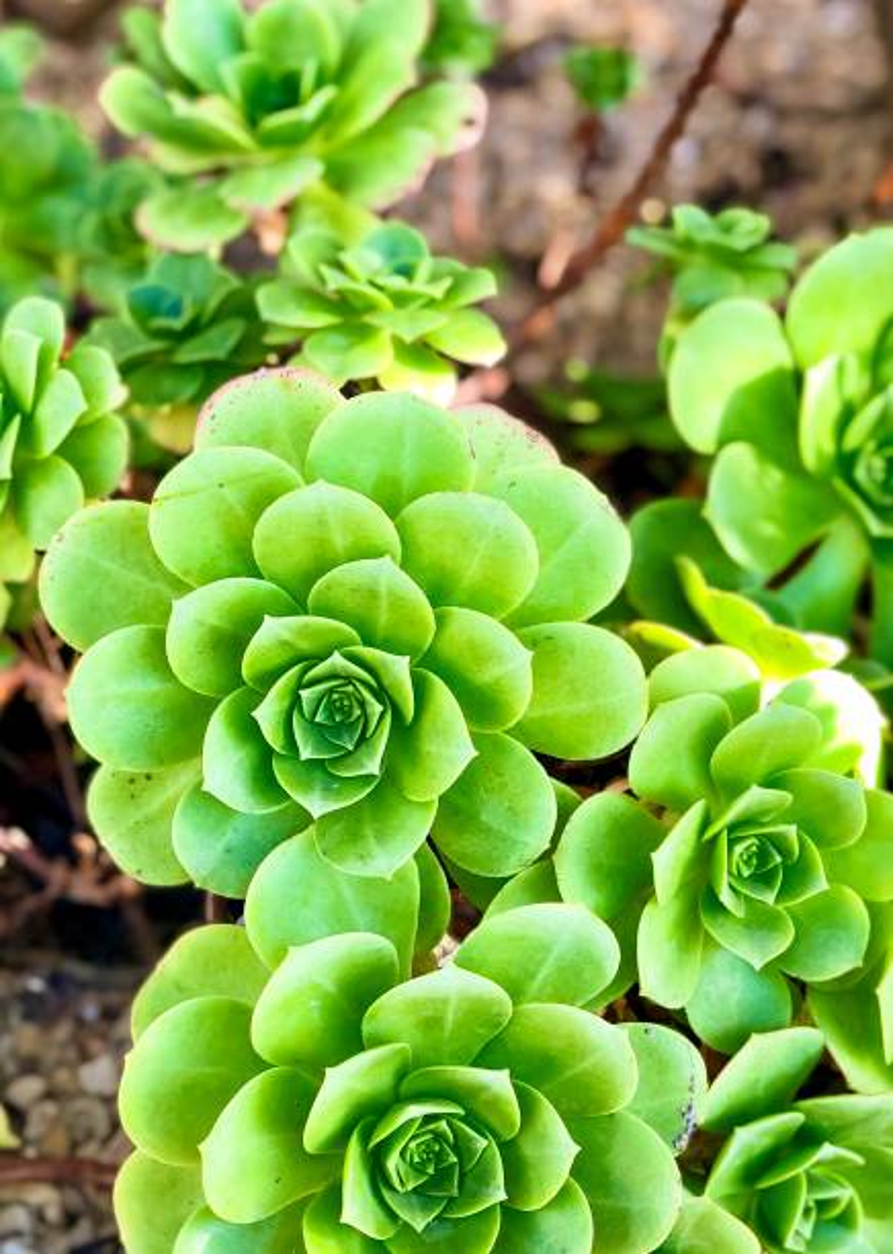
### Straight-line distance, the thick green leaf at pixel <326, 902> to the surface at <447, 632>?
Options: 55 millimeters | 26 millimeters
55 millimeters

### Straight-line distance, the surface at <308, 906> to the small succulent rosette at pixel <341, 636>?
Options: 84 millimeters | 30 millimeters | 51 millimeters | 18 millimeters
51 millimeters

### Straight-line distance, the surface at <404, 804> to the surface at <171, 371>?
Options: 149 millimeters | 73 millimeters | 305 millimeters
149 millimeters

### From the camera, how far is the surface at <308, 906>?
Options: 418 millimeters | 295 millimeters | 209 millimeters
418 millimeters

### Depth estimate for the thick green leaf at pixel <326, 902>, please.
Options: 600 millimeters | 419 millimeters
419 millimeters

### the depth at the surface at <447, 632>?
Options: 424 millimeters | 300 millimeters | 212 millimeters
424 millimeters

